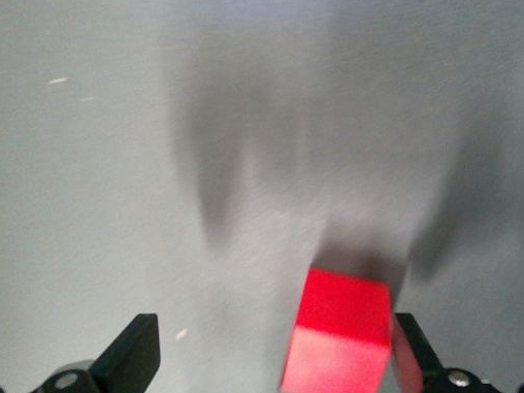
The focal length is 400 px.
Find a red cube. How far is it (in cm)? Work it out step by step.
Location: (340, 340)
Edge pixels: (294, 329), (389, 353)
Apparent span = sqrt((389 - 294)^2 + (353 - 329)^2) = 98 px
Actual span: about 3.3 cm
Distance = focal length * actual span / apparent span = 400 * 3.3 / 98 = 13.5 cm
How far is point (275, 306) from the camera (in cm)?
18.1
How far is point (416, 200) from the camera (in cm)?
15.3
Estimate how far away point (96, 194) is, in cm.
17.3
